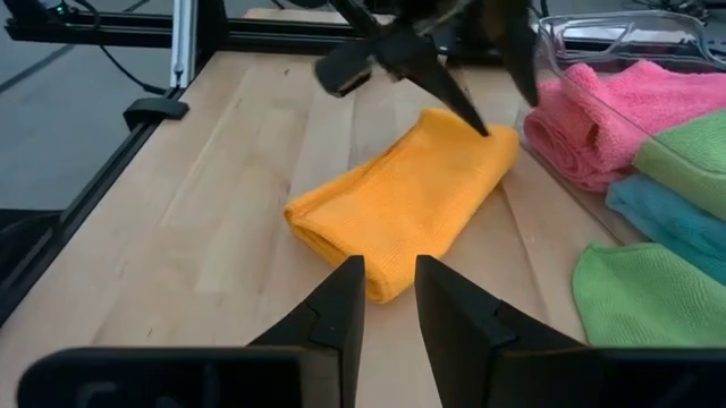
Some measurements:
**Which vertical line of a 3x3 composition grid lies closer to the green towel @ (649, 300): left or right?**
Right

**If the robot kept only the left half of the image, would the part of the pink towel @ (579, 130) still be visible?**
No

